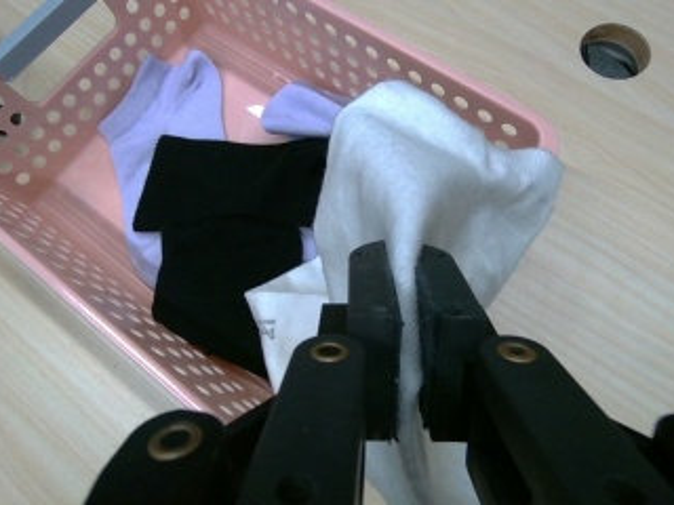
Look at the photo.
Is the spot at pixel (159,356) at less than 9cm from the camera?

No

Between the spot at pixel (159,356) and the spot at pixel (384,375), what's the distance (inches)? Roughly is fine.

I'd say 7in.

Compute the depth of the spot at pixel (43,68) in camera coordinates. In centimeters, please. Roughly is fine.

The spot at pixel (43,68) sits about 38cm away.

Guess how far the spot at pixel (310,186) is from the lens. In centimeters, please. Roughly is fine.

29cm, roughly.

